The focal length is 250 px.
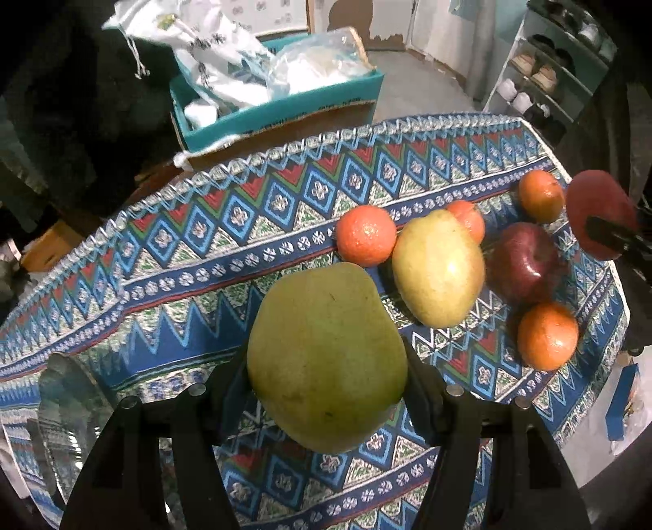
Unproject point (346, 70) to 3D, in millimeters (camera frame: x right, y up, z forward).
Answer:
(38, 351, 322)

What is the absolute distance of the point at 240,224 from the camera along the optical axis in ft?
0.64

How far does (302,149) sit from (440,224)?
137 mm

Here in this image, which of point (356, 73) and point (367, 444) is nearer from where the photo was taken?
point (367, 444)

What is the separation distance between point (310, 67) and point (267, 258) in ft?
1.17

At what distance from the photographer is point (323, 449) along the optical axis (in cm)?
7.3

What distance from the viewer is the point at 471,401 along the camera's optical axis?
6.3 cm

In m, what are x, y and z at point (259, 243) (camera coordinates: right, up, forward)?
(-0.052, 0.025, 0.194)

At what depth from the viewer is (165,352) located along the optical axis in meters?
0.15

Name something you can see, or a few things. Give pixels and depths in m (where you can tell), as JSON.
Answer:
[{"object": "clear glass dish", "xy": [69, 412]}, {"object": "patterned tablecloth", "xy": [204, 253], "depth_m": 0.184}, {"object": "green pear", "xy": [326, 359], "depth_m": 0.068}, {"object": "yellow pear", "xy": [438, 269], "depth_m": 0.141}, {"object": "teal box", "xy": [281, 110], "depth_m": 0.304}]

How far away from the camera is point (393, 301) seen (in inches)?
7.46

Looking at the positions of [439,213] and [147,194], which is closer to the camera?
[439,213]

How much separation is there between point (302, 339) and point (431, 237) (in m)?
0.11

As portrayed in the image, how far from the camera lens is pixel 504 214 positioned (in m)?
0.23

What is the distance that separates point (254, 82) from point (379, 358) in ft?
1.46

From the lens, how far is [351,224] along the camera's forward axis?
168 mm

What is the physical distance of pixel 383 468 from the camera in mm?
139

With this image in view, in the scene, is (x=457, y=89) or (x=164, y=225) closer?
(x=164, y=225)
